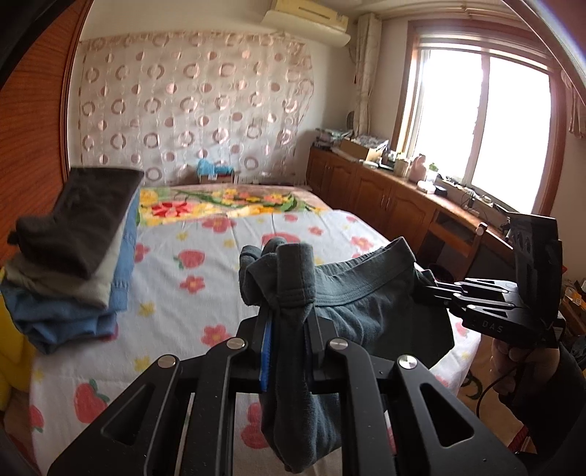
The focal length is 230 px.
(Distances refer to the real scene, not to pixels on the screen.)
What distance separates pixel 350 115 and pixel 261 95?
959 mm

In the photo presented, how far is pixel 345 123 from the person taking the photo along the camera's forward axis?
84.71 inches

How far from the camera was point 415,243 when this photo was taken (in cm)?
132.3

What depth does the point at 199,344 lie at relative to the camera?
21.3 cm

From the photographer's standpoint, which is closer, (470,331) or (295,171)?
(470,331)

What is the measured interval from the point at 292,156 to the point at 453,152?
4.934ft

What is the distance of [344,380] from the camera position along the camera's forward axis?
6.3cm

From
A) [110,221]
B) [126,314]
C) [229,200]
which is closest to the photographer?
[110,221]

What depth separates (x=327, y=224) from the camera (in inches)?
19.72

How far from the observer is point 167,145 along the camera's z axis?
5.244 feet

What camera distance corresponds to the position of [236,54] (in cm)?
137.3

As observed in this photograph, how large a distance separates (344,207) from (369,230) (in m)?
1.448

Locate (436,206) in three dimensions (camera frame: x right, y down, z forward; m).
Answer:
(0.895, -0.243, 1.137)

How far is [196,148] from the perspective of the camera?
5.680 feet

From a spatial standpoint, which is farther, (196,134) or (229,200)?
(196,134)

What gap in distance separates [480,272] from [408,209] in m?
0.809

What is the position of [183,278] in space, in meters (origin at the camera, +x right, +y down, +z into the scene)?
(-0.144, 0.043, 0.291)

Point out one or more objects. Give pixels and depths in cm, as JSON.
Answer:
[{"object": "bed", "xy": [220, 278], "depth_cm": 30.5}, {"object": "grey-blue pants", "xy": [366, 308], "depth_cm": 15.7}]
